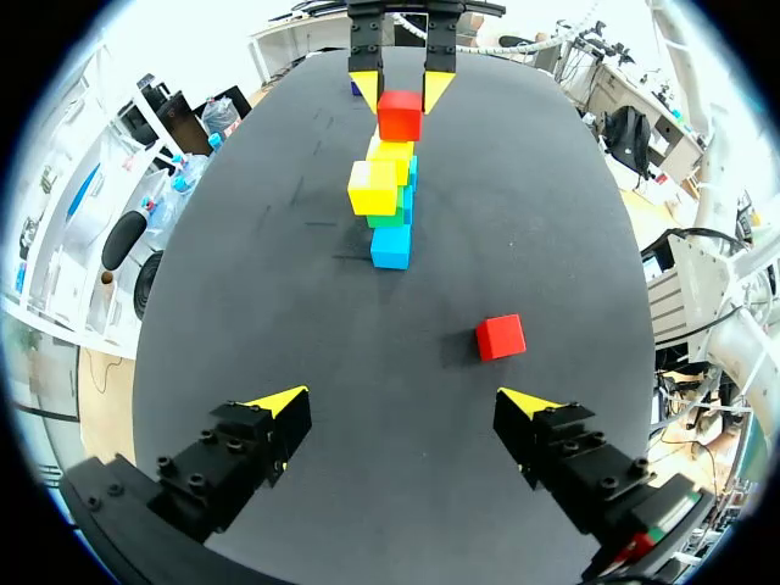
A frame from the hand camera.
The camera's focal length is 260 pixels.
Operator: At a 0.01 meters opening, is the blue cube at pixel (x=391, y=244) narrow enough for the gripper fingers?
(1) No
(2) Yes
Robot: (1) No
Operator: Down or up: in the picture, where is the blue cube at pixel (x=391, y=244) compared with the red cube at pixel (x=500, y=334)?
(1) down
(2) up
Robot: (2) up
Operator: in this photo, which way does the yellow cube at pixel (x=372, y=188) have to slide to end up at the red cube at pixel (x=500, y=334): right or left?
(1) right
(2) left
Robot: (1) right
